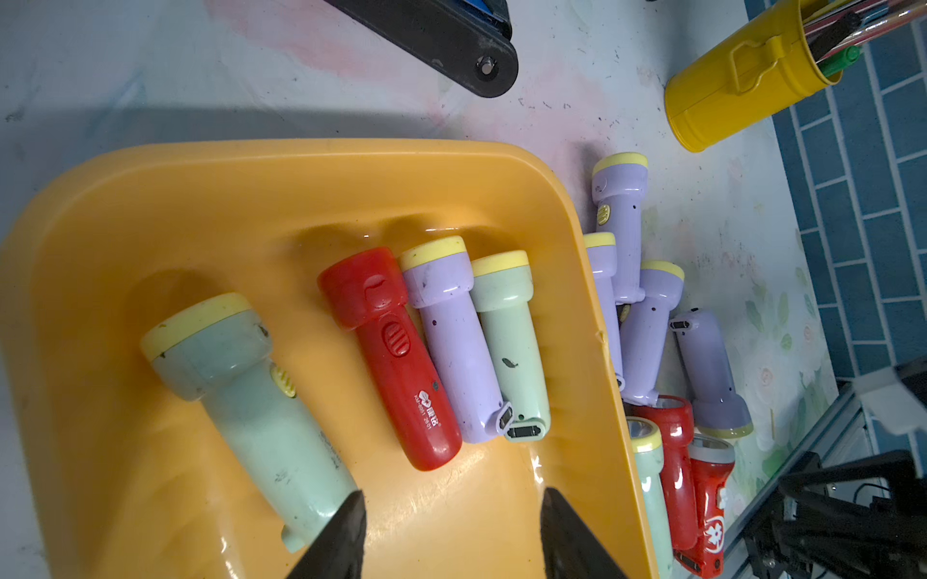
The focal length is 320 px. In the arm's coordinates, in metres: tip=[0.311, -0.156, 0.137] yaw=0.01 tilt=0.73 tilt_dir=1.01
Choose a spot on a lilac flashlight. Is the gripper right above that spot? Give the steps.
Lilac flashlight: pixel (661, 274)
Going straight down, the gripper lands at: (367, 419)
Gap right in the picture ≈ 0.248 m
Gap up in the picture ≈ 0.103 m
Picture right, in the arm's axes = (cos(yaw), sin(yaw)) = (cos(0.01), sin(0.01)) = (1.000, 0.010)
Picture up, in the arm's axes = (-sin(yaw), cos(yaw)) = (-0.010, 1.000)
Move = gap right × picture right + gap up × picture up = 0.248 × (1.000, 0.010) + 0.103 × (-0.010, 1.000) = (0.247, 0.105) m
Goal = tip + move = (0.311, -0.156) + (0.247, 0.105) = (0.558, -0.051) m
Length of the move = √(0.247² + 0.105²) = 0.268 m
Lined up (within 0.02 m)? 0.268 ≥ 0.02, so no
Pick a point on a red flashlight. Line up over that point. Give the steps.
Red flashlight: pixel (362, 284)
Going straight down, the gripper lands at: (367, 419)
Gap right in the picture ≈ -0.013 m
Gap up in the picture ≈ 0.072 m
Picture right, in the arm's axes = (cos(yaw), sin(yaw)) = (cos(0.01), sin(0.01)) = (1.000, 0.010)
Picture up, in the arm's axes = (-sin(yaw), cos(yaw)) = (-0.010, 1.000)
Move = gap right × picture right + gap up × picture up = -0.013 × (1.000, 0.010) + 0.072 × (-0.010, 1.000) = (-0.014, 0.072) m
Goal = tip + move = (0.311, -0.156) + (-0.014, 0.072) = (0.297, -0.084) m
Length of the move = √((-0.014)² + 0.072²) = 0.073 m
Lined up already (within 0.02 m)? 0.073 ≥ 0.02, so no
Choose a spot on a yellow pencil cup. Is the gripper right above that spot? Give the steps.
Yellow pencil cup: pixel (758, 73)
Going straight down, the gripper lands at: (367, 419)
Gap right in the picture ≈ 0.340 m
Gap up in the picture ≈ 0.285 m
Picture right, in the arm's axes = (cos(yaw), sin(yaw)) = (cos(0.01), sin(0.01)) = (1.000, 0.010)
Picture up, in the arm's axes = (-sin(yaw), cos(yaw)) = (-0.010, 1.000)
Move = gap right × picture right + gap up × picture up = 0.340 × (1.000, 0.010) + 0.285 × (-0.010, 1.000) = (0.337, 0.288) m
Goal = tip + move = (0.311, -0.156) + (0.337, 0.288) = (0.648, 0.132) m
Length of the move = √(0.337² + 0.288²) = 0.443 m
Lined up (within 0.02 m)? 0.443 ≥ 0.02, so no
